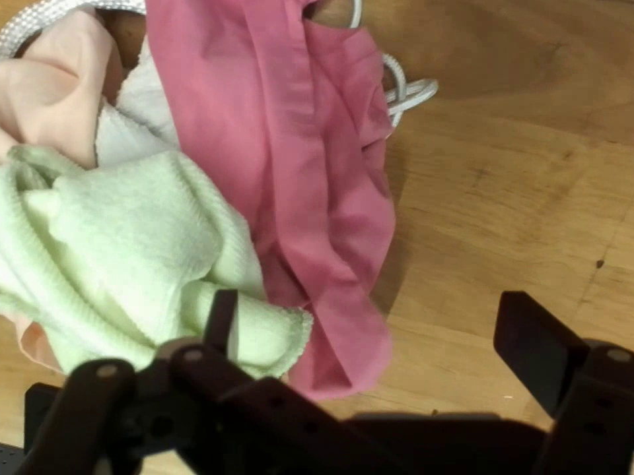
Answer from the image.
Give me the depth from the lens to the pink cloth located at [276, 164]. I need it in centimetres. Roughly 24.1 centimetres.
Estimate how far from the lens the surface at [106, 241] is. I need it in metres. Roughly 0.177 metres.
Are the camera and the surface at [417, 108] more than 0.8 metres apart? Nope.
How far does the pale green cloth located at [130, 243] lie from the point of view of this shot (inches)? Roughly 7.0 inches.
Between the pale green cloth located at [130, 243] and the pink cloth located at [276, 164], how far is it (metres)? Roughly 0.089 metres.
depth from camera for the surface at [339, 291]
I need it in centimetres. Roughly 25.2 centimetres.
